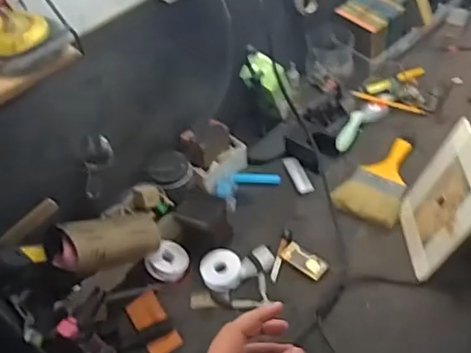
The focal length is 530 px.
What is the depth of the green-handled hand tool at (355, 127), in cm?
102.6
